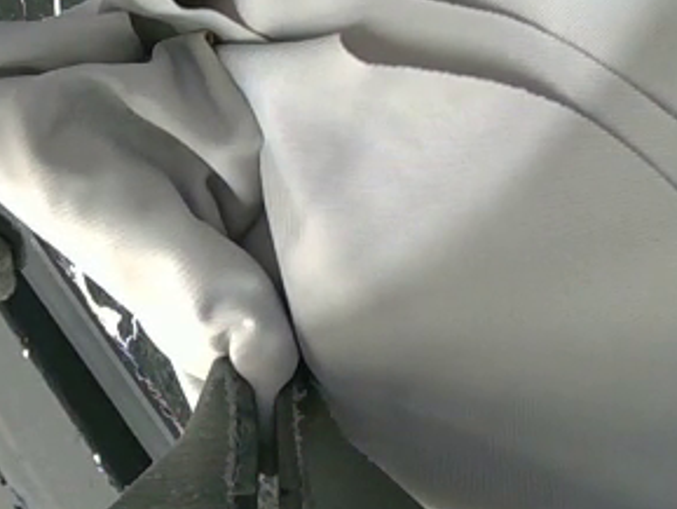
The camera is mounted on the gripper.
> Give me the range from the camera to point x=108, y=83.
12.7 centimeters.
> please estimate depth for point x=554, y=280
10.3 centimeters.
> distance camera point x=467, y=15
10.0 centimeters, roughly.
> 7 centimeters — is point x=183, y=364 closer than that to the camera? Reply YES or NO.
NO
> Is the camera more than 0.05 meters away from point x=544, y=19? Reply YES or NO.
YES
